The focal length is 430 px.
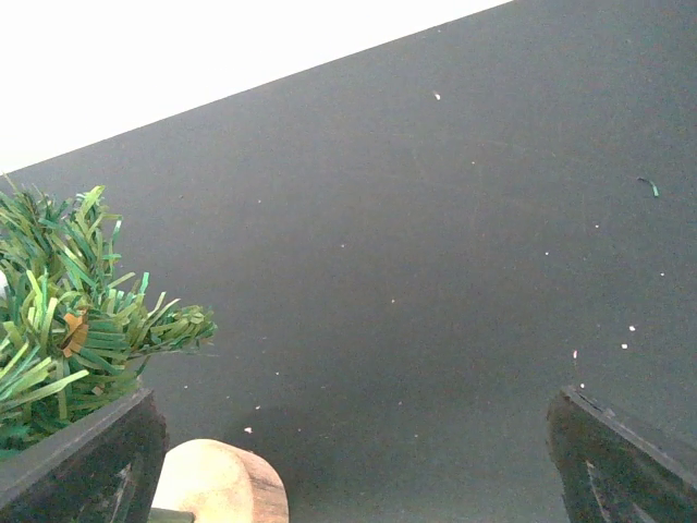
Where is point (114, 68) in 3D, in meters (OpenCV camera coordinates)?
(-0.317, -0.269, 0.583)

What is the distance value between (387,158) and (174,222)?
26.0 centimetres

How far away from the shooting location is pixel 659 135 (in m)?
0.35

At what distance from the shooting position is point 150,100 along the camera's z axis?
62.7cm

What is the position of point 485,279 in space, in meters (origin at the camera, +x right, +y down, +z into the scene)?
(0.110, 0.013, 0.332)

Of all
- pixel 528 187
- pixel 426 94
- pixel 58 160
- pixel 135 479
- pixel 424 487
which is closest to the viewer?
pixel 135 479

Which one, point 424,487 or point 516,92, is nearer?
point 424,487

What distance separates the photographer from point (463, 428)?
0.28 m

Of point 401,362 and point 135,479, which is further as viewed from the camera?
point 401,362

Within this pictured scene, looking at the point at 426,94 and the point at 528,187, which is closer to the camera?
the point at 528,187

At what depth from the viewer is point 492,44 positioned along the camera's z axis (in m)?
0.48

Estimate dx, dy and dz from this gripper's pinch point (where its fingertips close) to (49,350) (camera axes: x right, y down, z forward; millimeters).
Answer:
(-80, -10, 15)

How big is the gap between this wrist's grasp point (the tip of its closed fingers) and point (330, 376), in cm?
24.4

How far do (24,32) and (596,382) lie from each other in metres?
0.73

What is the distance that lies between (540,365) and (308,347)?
0.17 m

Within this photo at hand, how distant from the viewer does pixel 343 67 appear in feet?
1.83

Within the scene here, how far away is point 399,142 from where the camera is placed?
1.460 feet

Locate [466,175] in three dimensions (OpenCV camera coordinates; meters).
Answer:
(0.113, -0.080, 0.392)

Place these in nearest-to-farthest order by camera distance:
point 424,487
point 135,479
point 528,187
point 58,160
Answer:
1. point 135,479
2. point 424,487
3. point 528,187
4. point 58,160

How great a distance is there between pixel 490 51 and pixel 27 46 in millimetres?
590

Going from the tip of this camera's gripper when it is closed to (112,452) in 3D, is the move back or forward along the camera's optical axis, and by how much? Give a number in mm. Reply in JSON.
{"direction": "back", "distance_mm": 21}

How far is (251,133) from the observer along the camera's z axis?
0.55m

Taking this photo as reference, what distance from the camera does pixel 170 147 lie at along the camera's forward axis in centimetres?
59.8

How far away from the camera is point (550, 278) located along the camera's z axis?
31.5cm

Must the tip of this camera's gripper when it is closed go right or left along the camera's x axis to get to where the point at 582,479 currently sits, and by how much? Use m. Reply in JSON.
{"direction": "right", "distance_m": 0.043}

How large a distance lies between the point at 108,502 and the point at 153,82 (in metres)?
0.64

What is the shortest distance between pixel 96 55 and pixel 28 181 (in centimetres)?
27.2
